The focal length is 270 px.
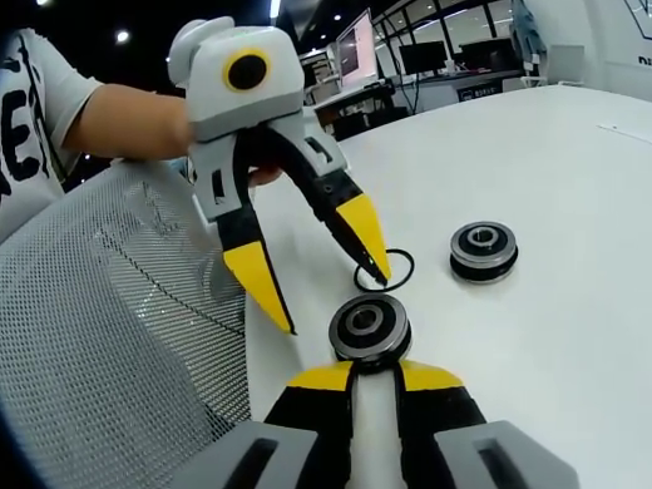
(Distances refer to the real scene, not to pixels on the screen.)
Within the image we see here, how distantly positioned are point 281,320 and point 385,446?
0.075 meters

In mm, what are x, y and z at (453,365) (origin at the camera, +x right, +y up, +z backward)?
(58, -58, -106)

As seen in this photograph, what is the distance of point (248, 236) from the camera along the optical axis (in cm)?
13.1

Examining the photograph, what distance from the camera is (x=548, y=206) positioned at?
0.158 meters

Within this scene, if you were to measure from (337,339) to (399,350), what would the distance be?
0.031 m

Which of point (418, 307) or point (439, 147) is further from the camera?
point (439, 147)

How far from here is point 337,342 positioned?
126 mm

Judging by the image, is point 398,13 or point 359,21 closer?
point 359,21

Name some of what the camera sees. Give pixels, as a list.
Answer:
- thin loose black rubber ring [411,267]

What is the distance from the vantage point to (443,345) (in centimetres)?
11.8

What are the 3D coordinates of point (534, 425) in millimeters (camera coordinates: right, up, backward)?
(79, -75, -62)

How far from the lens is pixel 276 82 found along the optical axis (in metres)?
0.136

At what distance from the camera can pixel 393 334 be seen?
0.117m

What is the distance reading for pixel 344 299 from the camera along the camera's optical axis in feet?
0.582

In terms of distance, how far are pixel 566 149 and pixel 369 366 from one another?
1.123 feet

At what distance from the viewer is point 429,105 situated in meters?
1.939

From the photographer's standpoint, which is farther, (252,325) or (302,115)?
(252,325)

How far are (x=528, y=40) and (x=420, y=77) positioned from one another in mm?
1103
